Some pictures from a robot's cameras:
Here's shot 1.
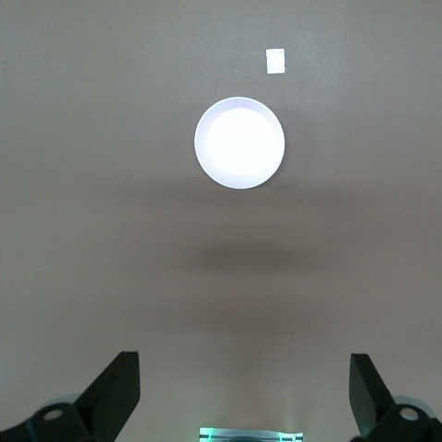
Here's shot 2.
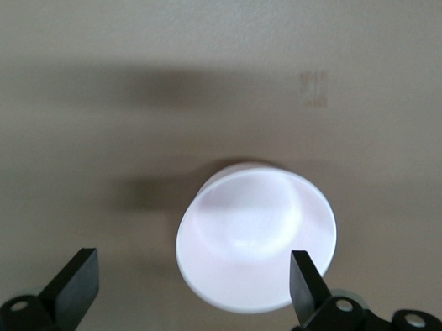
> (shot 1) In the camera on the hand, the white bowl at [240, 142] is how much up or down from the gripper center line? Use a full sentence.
The TCP, moving up or down in the tool frame to center on the white bowl at [240, 142], needs to go 14.9 cm up.
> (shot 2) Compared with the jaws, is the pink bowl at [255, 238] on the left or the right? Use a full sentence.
The side of the gripper that the pink bowl at [255, 238] is on is the right.
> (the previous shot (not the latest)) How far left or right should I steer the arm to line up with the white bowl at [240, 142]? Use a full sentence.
The side offset from the fingertips to the white bowl at [240, 142] works out to 3.2 cm left.
